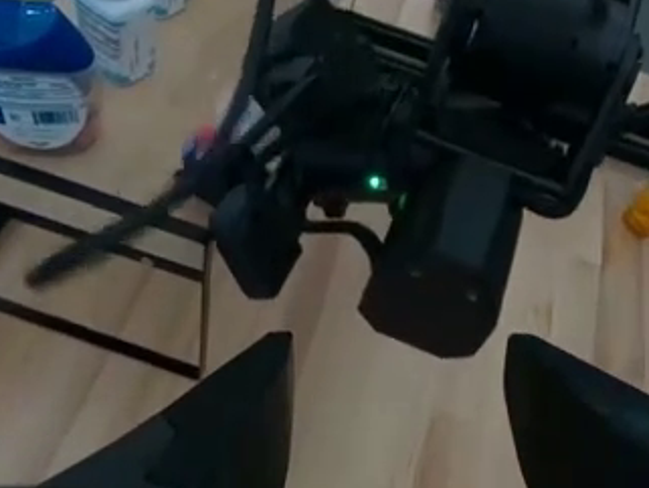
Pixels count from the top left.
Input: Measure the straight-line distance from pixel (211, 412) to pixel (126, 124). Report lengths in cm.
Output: 40.1 centimetres
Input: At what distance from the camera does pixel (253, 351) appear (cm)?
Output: 9.8 centimetres
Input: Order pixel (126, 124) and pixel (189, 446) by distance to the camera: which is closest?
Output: pixel (189, 446)
